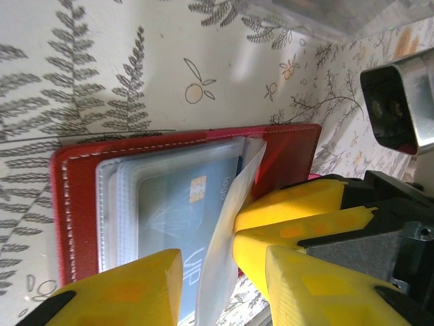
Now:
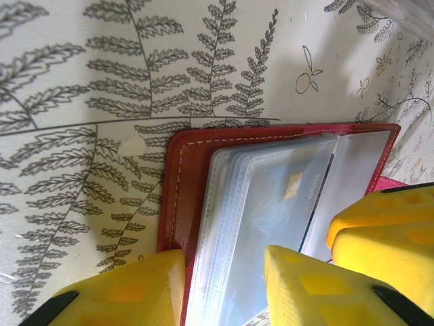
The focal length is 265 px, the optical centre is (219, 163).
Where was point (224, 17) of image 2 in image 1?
[76, 39]
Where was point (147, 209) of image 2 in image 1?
[26, 229]
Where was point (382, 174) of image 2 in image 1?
[317, 171]
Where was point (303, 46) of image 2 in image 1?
[184, 59]
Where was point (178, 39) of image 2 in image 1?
[21, 64]
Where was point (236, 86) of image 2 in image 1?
[109, 103]
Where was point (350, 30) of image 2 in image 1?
[239, 41]
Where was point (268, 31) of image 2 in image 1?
[135, 48]
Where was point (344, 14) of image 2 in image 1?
[227, 26]
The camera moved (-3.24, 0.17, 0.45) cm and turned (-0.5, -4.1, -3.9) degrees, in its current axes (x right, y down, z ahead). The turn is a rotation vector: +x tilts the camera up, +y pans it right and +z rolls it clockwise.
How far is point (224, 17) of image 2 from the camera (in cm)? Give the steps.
Match in image 1: (76, 39)
Lens distortion: small
Corrected for the turn = (76, 39) rotated by (0.5, 4.1, 3.9) degrees = (108, 32)
Shift in x = 108 − 224 = -116 px
Pixels from centre = 108 − 219 = -111 px
Depth = (focal length × move right − pixels from centre × move ahead) ÷ shift = (265 × (-3.24) − (-111) × 0.45) ÷ (-116) = (-858.6 − (-49.95)) ÷ (-116) = -808.65 ÷ (-116) = 7.0 cm
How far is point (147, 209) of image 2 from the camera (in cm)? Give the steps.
Match in image 1: (26, 229)
Lens distortion: small
Corrected for the turn = (26, 229) rotated by (0.5, 4.1, 3.9) degrees = (50, 211)
Shift in x = 50 − 147 = -97 px
Pixels from centre = 50 − 219 = -169 px
Depth = (focal length × move right − pixels from centre × move ahead) ÷ shift = (265 × (-3.24) − (-169) × 0.45) ÷ (-97) = (-858.6 − (-76.05)) ÷ (-97) = -782.55 ÷ (-97) = 8.1 cm
